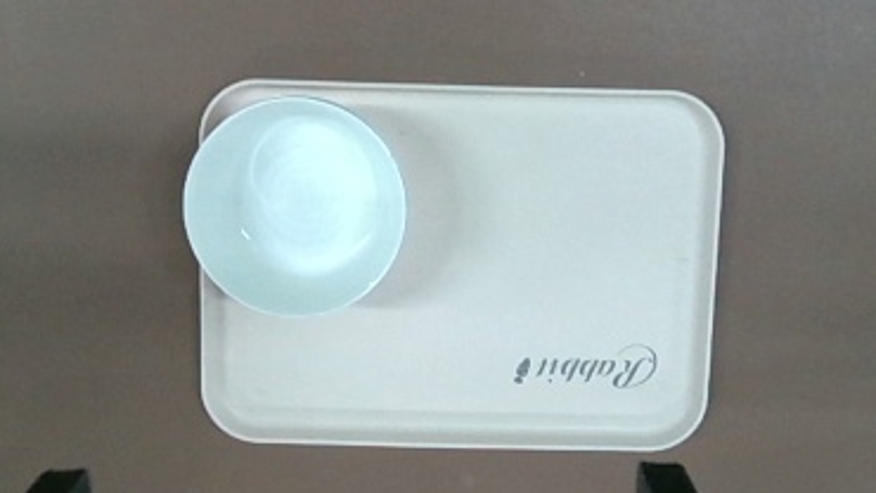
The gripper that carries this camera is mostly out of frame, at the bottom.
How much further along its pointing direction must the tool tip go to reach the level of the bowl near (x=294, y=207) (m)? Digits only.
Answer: 0.367
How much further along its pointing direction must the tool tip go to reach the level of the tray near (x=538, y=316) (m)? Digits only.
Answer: 0.385
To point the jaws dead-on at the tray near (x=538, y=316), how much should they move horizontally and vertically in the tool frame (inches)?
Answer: right by 3.0; down by 3.2
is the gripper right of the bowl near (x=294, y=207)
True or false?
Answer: True.
